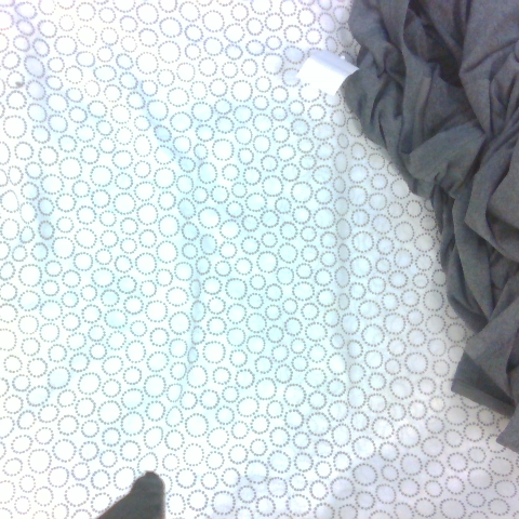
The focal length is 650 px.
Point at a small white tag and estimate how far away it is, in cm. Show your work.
Pixel: (327, 69)
Edge pixels: (304, 60), (344, 80)
Size in pixels = sqrt((344 - 304)^2 + (80 - 60)^2) = 45 px
Actual size ≈ 3.5 cm
Distance from the camera = focal length * actual size / size in pixels = 650 * 3.5 / 45 = 50.6 cm
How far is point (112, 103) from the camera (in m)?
0.51
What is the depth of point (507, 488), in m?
0.51
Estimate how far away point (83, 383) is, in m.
0.51
